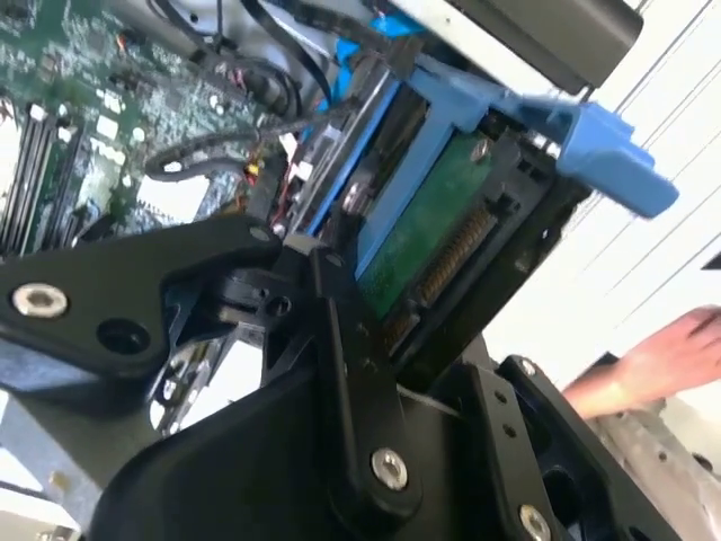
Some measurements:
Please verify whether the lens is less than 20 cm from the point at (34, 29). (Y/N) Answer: N
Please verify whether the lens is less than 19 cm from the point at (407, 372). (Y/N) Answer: Y
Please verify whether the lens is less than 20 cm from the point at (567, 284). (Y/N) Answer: N
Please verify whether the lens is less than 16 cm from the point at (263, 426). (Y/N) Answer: Y
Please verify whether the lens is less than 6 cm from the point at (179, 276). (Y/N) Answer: N
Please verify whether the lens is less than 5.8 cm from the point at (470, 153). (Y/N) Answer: N
